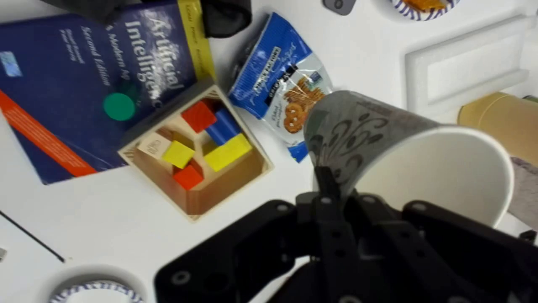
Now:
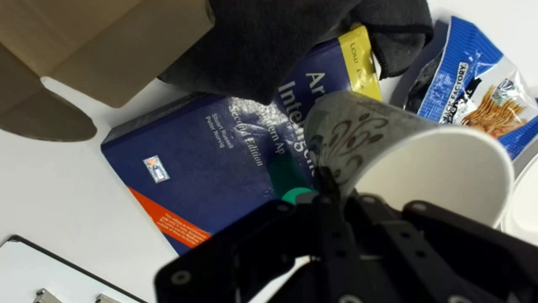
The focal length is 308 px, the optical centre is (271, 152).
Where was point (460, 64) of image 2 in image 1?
[275, 47]
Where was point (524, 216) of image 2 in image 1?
hidden
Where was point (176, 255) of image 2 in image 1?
[28, 161]
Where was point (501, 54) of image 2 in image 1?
[310, 51]
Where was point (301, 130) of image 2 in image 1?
[145, 64]
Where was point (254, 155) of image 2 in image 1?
[102, 74]
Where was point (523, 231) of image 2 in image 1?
hidden
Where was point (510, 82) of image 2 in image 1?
[318, 75]
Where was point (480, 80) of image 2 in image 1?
[296, 67]
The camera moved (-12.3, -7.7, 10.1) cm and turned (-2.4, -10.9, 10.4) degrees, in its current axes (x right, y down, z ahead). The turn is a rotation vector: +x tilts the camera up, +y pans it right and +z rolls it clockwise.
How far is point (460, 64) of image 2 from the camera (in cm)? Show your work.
Same point in image 1: (275, 47)
Lens distortion: small
Corrected for the turn = (275, 47) rotated by (2.4, 10.9, -10.4) degrees = (314, 26)
Disparity in x = 314 − 460 = -146 px
Pixels from centre = 314 − 271 = 43 px
Depth = (focal length × move right − pixels from centre × move ahead) / disparity = (308 × (-12.3) − 43 × 10.1) / (-146) = (-3788.4 − 434.3) / (-146) = -4222.7 / (-146) = 28.9 cm
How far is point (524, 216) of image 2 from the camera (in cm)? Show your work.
Same point in image 1: hidden, so can't triangulate
Estimated depth ≈ 44.3 cm
